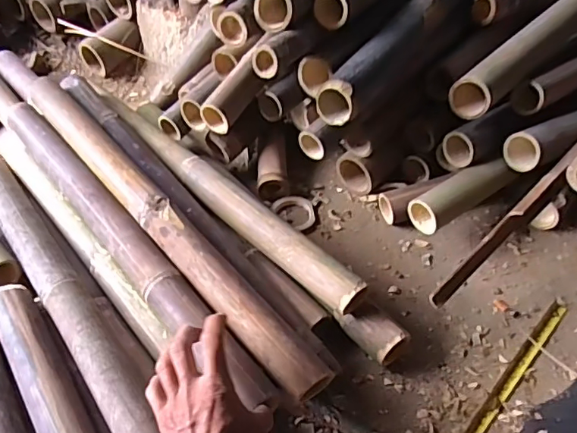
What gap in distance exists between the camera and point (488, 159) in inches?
30.55

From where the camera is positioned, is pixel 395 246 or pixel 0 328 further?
pixel 395 246

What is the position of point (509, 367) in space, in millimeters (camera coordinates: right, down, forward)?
(285, 198, 658)

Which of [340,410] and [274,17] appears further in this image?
[274,17]

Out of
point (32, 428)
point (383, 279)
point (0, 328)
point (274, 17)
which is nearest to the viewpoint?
point (32, 428)

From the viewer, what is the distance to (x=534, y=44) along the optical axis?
0.739m

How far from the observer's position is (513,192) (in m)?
0.825

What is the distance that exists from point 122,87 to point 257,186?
46.2cm

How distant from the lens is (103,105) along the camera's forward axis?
0.827m

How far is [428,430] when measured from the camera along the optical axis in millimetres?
604

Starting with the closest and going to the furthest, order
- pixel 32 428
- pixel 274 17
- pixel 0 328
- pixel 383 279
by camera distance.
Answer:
pixel 32 428
pixel 0 328
pixel 274 17
pixel 383 279

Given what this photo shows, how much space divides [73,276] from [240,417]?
1.076ft

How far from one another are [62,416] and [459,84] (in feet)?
2.142

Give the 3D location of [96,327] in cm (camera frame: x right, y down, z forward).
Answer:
(-23.9, 13.7, 58.5)

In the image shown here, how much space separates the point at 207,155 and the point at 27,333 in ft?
1.503

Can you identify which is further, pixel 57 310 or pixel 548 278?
pixel 548 278

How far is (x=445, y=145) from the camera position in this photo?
785 mm

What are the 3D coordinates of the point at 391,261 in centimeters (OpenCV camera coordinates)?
(15.5, 7.3, 77.9)

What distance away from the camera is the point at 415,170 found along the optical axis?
86.2cm

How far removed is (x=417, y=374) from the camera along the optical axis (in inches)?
25.78

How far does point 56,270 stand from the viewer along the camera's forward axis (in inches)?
24.86

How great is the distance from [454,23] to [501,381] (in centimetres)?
54.4

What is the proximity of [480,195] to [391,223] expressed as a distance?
0.435ft
